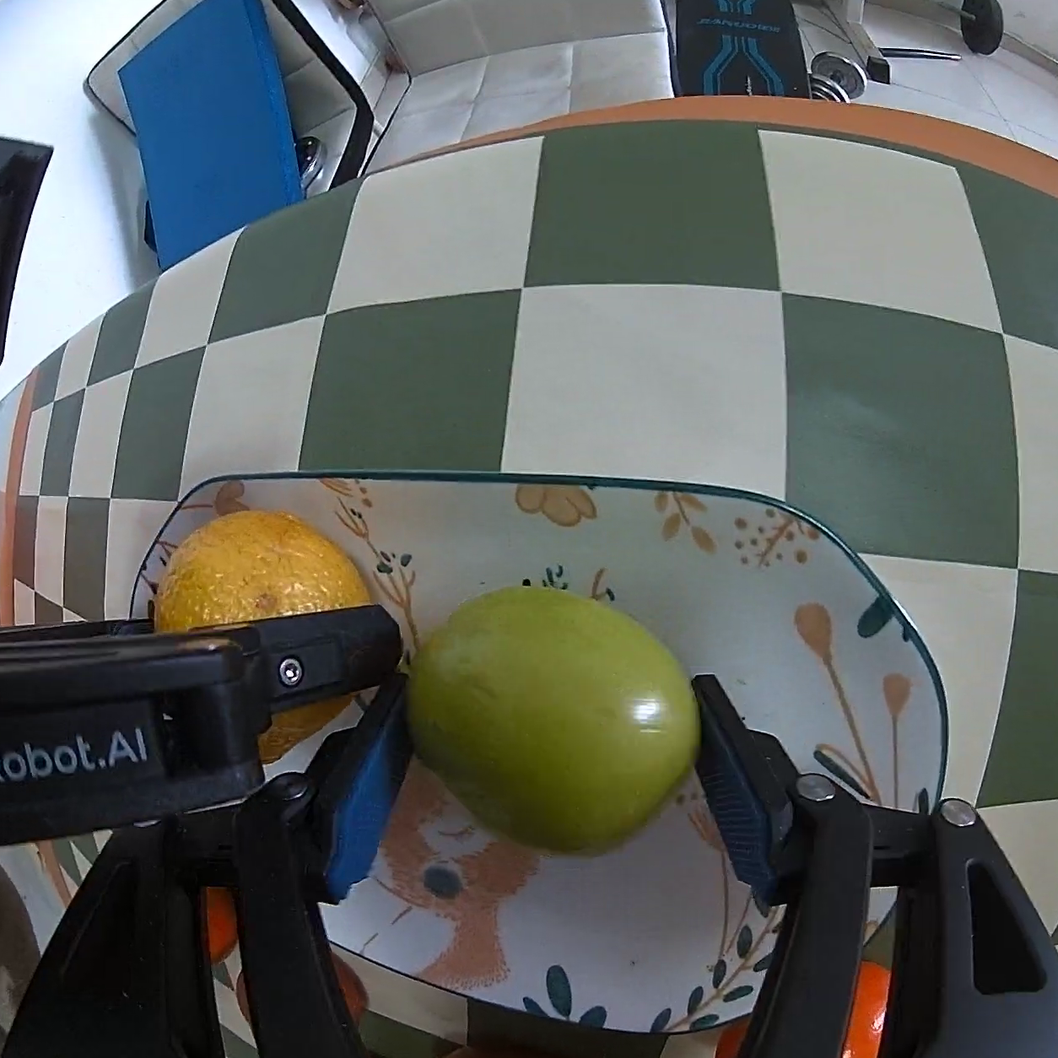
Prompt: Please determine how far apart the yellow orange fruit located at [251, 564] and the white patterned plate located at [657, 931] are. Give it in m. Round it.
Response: 0.15m

